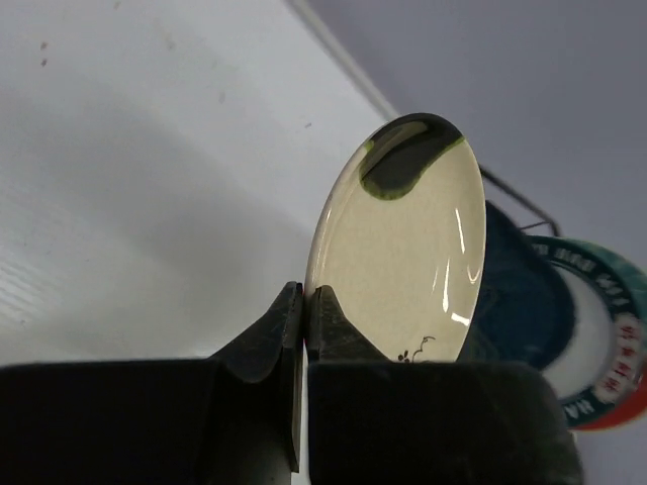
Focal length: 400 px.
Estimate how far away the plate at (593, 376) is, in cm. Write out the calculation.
Real span ≈ 16.4 cm
Edge pixels: (584, 247), (598, 419)
Span in the image = √((598 - 584)² + (419 - 247)²) = 173 px
Distance = focal length · real span / span in the image = 400 · 16.4 / 173 = 37.9 cm
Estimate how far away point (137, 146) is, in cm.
25.5
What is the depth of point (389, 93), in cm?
46.9
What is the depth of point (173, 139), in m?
0.273
